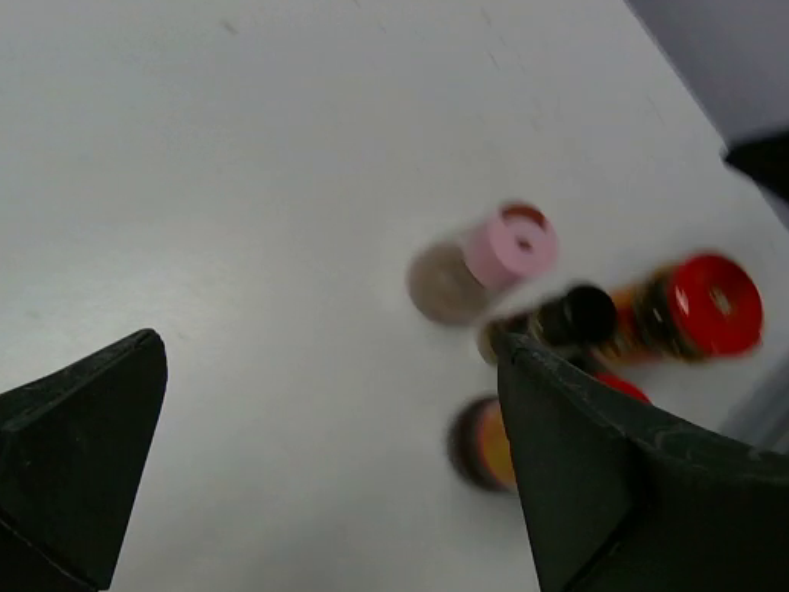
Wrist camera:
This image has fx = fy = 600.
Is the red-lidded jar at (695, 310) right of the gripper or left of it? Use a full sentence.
The red-lidded jar at (695, 310) lies to the gripper's right.

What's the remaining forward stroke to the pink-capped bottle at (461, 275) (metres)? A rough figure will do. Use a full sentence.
Depth-wise, along the approach, the pink-capped bottle at (461, 275) lies in front of the fingers by 0.16 m.

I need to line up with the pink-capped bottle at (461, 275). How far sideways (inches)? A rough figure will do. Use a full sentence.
The left/right displacement of the pink-capped bottle at (461, 275) relative to the tool tip is 3 in right.

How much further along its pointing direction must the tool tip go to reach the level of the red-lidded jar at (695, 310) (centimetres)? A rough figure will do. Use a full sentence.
The remaining forward travel before the fingers are even with the red-lidded jar at (695, 310) is 12 cm.

